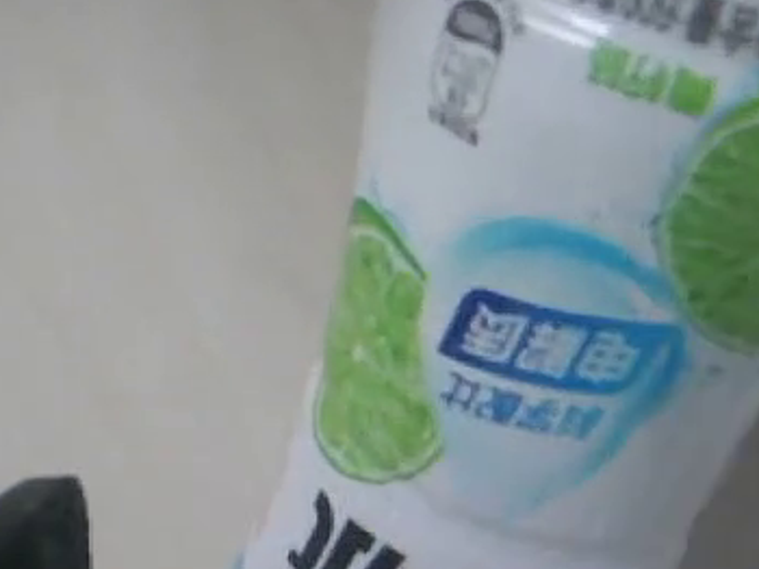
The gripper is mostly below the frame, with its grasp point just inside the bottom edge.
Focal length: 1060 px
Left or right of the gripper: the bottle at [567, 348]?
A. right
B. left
A
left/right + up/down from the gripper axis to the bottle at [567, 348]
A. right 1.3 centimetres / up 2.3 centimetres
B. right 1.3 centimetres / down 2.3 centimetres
A
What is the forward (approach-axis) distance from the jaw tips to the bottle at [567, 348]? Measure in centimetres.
0.6 centimetres.
